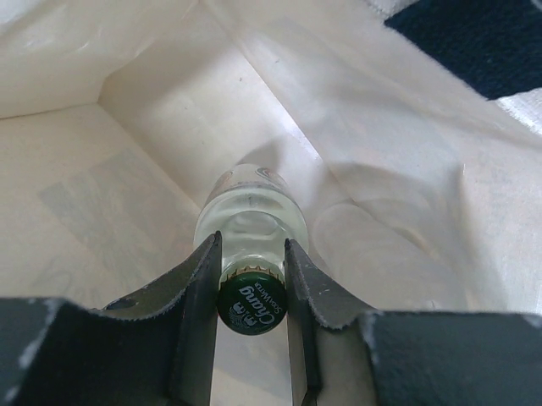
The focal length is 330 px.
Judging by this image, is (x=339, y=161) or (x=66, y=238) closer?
(x=66, y=238)

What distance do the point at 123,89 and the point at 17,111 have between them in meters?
0.126

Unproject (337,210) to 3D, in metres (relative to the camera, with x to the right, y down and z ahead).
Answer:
(0.068, 0.005, 0.334)

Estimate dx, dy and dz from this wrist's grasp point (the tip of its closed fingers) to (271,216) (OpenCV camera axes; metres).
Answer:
(0.007, -0.012, 0.015)

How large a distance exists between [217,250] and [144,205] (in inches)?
5.06

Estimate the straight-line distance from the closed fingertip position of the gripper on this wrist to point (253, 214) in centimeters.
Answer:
2.0

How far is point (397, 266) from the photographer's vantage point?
0.700 feet

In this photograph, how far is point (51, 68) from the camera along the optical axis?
175mm

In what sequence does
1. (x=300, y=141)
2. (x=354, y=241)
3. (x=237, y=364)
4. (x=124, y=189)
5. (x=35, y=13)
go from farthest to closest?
(x=300, y=141) → (x=354, y=241) → (x=124, y=189) → (x=237, y=364) → (x=35, y=13)

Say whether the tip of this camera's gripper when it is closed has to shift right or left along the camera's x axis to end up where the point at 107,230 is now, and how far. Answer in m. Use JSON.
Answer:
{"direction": "left", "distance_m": 0.082}

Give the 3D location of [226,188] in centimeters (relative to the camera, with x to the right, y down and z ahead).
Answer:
(-2.3, -0.9, 17.9)

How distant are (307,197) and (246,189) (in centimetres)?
17.4

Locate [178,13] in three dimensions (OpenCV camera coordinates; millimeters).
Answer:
(-70, -146, 250)

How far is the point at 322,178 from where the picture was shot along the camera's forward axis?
1.093 feet

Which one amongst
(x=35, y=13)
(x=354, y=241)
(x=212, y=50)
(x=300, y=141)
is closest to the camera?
(x=35, y=13)

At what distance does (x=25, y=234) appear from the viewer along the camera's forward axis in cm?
13.4

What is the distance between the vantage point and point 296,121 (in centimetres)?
30.9

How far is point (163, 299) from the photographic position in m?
0.079

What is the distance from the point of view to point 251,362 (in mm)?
203

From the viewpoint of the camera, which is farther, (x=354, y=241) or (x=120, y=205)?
(x=354, y=241)

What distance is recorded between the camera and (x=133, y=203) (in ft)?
0.726

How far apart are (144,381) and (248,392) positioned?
0.479ft

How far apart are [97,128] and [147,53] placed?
8.6 cm

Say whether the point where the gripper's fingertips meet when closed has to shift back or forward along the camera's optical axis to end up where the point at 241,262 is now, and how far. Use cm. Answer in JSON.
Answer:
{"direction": "back", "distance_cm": 2.2}

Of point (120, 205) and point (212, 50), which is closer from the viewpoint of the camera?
point (120, 205)

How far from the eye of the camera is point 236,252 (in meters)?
0.151

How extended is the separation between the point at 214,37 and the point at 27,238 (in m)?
0.230
